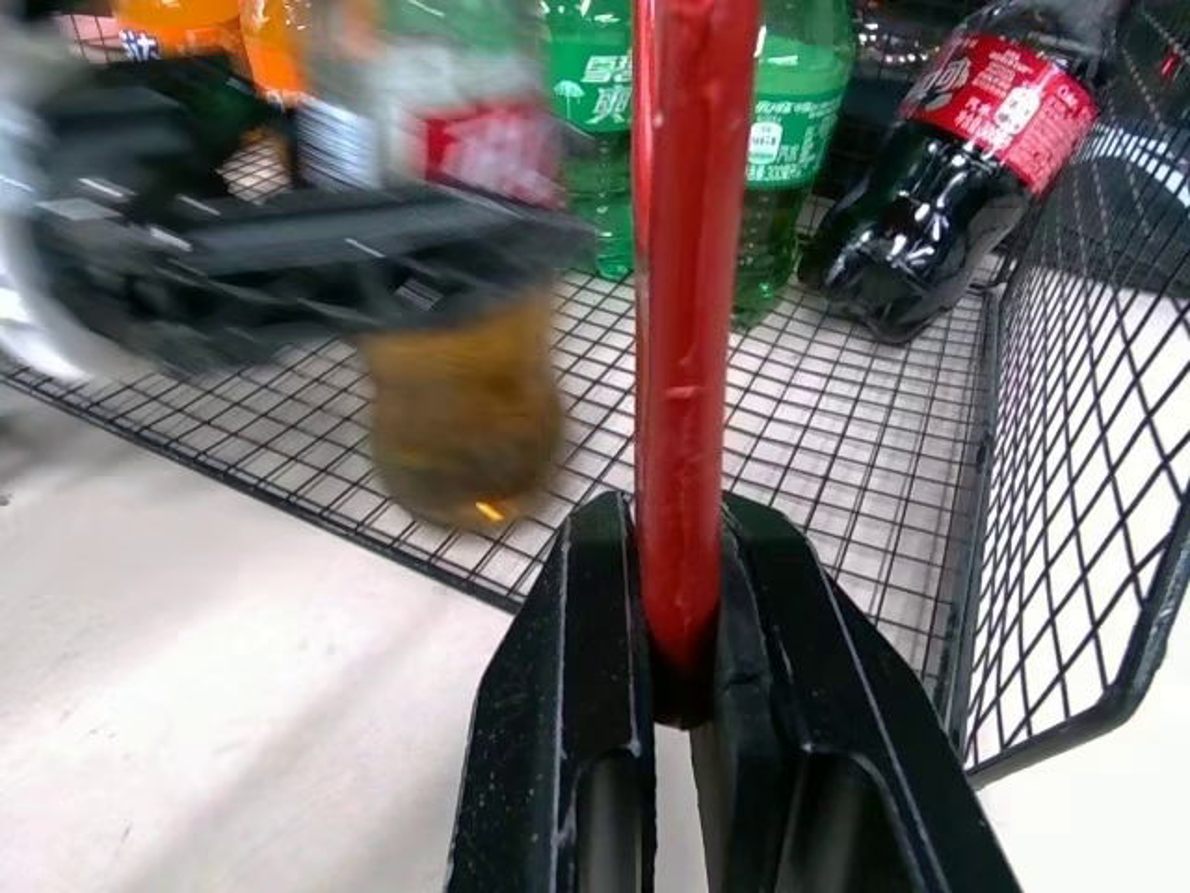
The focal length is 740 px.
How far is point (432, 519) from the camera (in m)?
0.20
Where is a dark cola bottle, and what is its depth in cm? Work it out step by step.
Location: (1001, 106)
Edge pixels: (903, 100), (1037, 194)
Apparent size = √((1037 − 903)² + (194 − 100)²) = 164 px
Actual size ≈ 5.8 cm
Distance = focal length × actual size / apparent size = 740 × 5.8 / 164 = 26.2 cm
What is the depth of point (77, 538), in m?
0.20
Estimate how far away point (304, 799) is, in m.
0.15
